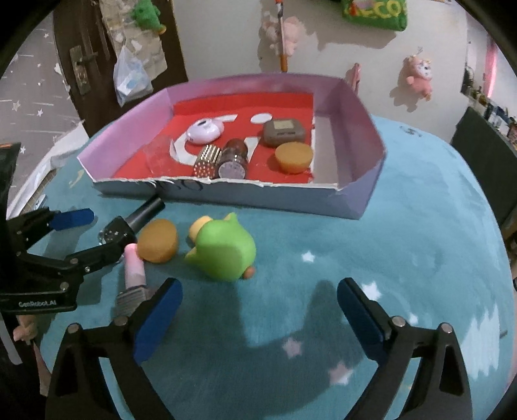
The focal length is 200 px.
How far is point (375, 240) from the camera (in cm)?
13.7
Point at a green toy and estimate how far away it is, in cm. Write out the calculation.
Location: (225, 251)
Opposite edges: (194, 246), (255, 246)
Apparent size = 255 - 194 = 61 px
Real size ~ 3.7 cm
Distance from the camera = focal length * real size / apparent size = 200 * 3.7 / 61 = 12.1 cm
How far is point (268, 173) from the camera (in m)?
0.188
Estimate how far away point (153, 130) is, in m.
0.280
